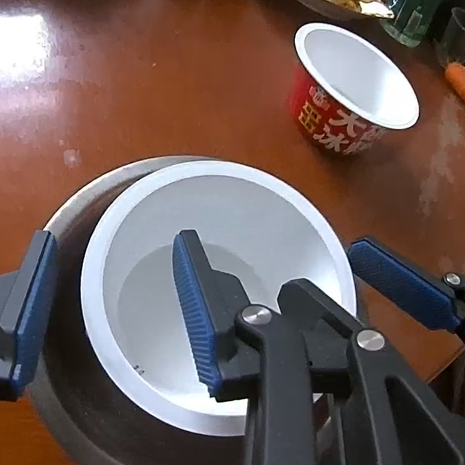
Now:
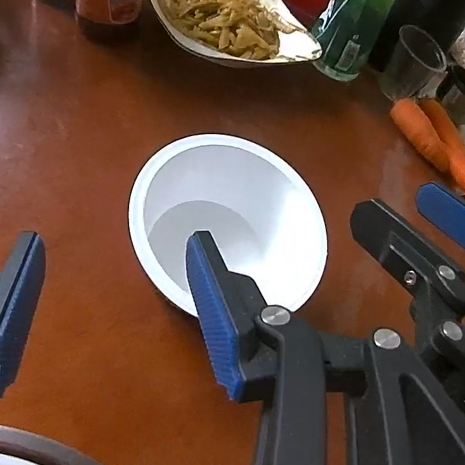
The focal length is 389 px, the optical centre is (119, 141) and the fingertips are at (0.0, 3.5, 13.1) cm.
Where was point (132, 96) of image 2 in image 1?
[253, 25]
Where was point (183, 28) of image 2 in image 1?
out of view
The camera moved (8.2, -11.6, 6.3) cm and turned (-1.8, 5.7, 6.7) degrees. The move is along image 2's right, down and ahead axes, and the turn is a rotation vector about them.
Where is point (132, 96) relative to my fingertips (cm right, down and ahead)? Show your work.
In image 1: (253, 25)
Lens distortion: too large to triangulate
Depth by eye ≈ 30.8 cm
Right of the camera = (x - centre x) * depth / focal length = (132 - 119) * 30.8 / 389 = 1.0 cm
Down from the camera = (y - centre y) * depth / focal length = (96 - 141) * 30.8 / 389 = -3.6 cm
From the fingertips = (right, down, depth) - fingertips = (1.0, -3.6, 30.8) - (0.0, 3.5, 13.1) = (1.0, -7.1, 17.7) cm
Between the fingers? no
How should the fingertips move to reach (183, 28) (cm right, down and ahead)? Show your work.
In image 1: out of view, so can't triangulate
Depth by eye ≈ 35.0 cm
Right of the camera ≈ 6.0 cm
Down from the camera ≈ -10.5 cm
From the fingertips = (right, down, depth) - fingertips = (6.0, -10.5, 35.0) - (0.0, 3.5, 13.1) = (6.0, -14.0, 21.9) cm
Between the fingers? no
